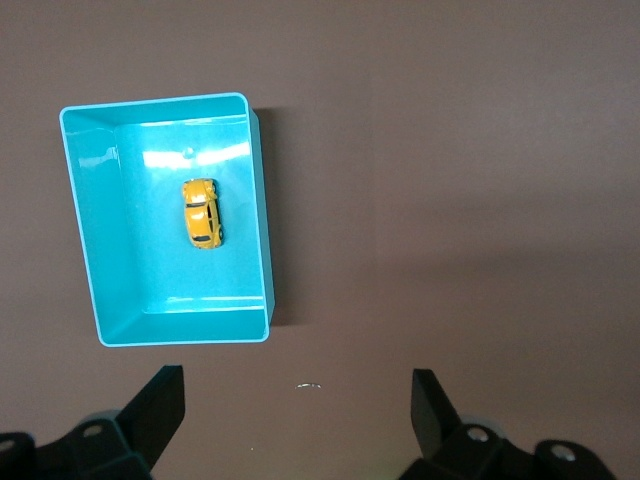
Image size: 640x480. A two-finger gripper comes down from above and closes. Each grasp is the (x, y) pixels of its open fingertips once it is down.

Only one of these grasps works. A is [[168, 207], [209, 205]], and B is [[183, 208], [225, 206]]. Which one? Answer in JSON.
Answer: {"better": "B", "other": "finger_hits_object"}

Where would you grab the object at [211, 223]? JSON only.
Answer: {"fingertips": [[182, 214], [227, 213]]}

